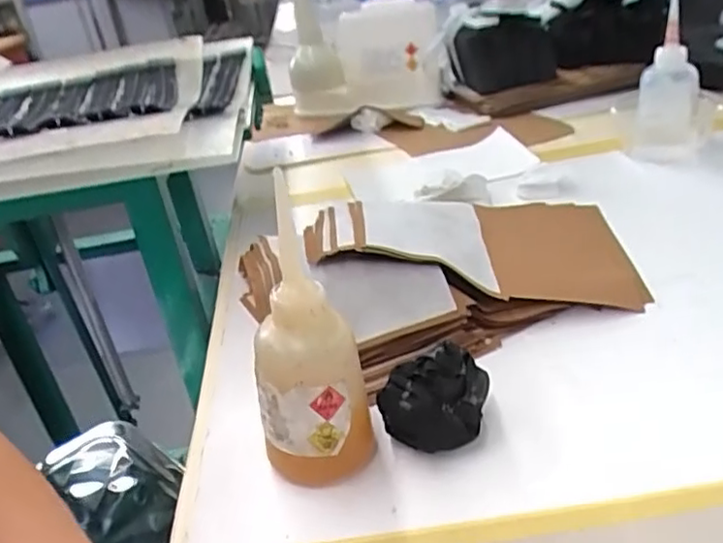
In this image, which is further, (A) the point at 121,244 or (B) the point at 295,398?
(A) the point at 121,244

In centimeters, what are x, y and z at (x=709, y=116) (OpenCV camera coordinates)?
(40.4, -17.9, 76.0)

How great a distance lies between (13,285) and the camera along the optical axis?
113.4 cm

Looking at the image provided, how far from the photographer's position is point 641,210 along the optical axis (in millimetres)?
746

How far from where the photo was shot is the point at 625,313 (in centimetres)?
49.4

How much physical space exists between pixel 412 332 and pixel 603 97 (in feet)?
2.04

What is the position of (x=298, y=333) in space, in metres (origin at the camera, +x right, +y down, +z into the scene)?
(-0.034, 0.033, 0.350)

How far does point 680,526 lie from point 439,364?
14.9cm

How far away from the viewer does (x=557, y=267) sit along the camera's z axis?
0.70m

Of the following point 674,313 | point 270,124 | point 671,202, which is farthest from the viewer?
point 270,124

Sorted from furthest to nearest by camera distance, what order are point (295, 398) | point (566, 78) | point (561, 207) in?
point (566, 78)
point (561, 207)
point (295, 398)

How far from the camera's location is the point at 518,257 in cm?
70.9

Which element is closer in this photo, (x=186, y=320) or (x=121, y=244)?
(x=186, y=320)

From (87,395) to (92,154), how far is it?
849 millimetres

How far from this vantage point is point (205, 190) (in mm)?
999

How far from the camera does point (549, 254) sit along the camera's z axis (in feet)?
2.27

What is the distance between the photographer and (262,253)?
0.54m

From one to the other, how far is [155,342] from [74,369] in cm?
17.4

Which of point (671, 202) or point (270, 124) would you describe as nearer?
point (671, 202)

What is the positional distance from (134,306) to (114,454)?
423mm

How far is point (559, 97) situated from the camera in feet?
3.12

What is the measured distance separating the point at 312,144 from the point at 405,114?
14.7 centimetres

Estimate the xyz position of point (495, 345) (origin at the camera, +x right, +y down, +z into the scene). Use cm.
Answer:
(10.0, 5.5, 48.7)
